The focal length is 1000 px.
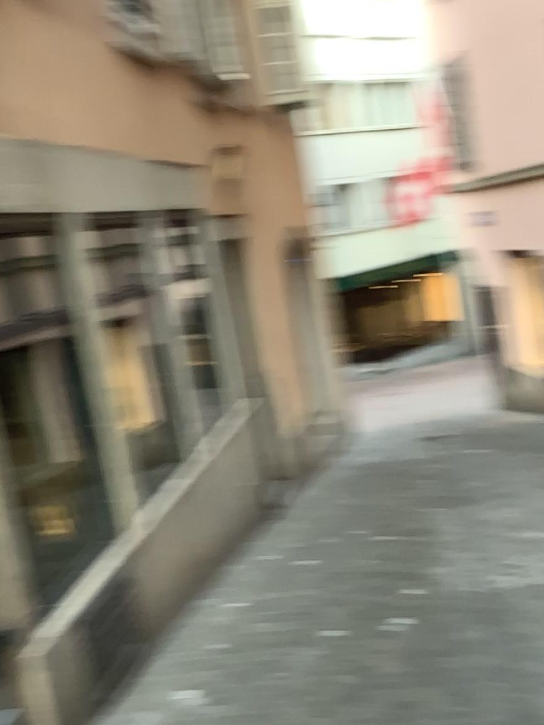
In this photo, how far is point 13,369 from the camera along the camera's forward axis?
422cm

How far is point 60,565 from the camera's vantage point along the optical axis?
14.5ft

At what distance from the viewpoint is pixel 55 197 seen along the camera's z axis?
4.81 meters

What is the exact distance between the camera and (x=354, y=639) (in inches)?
185

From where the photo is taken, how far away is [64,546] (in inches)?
178

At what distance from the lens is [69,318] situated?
488cm

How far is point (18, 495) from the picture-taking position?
13.4ft

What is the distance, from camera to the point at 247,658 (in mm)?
4670
